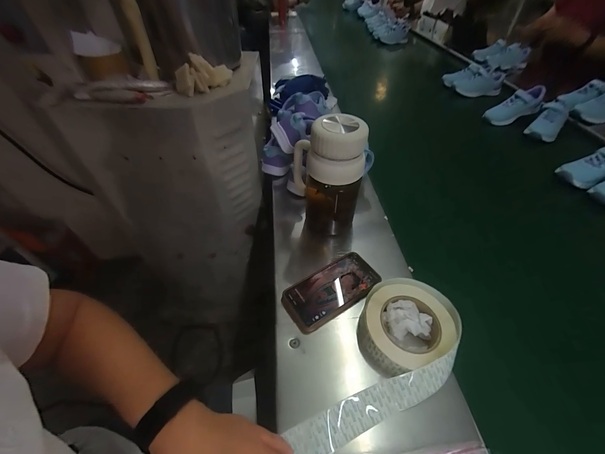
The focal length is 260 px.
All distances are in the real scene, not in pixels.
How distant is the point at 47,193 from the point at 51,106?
28.43 inches

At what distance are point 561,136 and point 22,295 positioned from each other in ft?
4.004

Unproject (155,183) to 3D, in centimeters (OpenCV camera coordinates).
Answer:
(-36.0, -10.6, 63.8)

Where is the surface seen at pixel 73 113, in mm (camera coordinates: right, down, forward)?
(-447, -222, 507)

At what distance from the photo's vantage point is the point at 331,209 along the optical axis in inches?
18.94

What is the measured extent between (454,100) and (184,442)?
4.308 feet

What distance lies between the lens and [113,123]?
1.710ft

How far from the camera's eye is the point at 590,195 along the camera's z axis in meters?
0.623

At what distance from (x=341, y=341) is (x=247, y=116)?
50.6cm

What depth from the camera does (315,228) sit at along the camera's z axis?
1.747 feet

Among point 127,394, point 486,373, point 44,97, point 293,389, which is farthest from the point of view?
point 44,97

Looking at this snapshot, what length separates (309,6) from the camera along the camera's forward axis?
7.063ft

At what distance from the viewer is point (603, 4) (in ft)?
3.462

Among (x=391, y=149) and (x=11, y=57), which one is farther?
(x=391, y=149)

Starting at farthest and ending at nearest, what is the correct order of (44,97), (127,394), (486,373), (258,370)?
(258,370) > (44,97) > (486,373) > (127,394)

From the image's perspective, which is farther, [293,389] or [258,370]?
[258,370]

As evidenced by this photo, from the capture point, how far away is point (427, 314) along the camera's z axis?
37.4cm

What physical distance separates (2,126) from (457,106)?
1.576 metres

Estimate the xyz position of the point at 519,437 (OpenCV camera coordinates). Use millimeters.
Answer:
(283, 274, 339)

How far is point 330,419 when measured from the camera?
312mm

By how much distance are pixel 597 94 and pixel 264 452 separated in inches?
52.45

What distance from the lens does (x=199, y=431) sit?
0.796 feet

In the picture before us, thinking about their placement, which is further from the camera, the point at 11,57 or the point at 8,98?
the point at 8,98
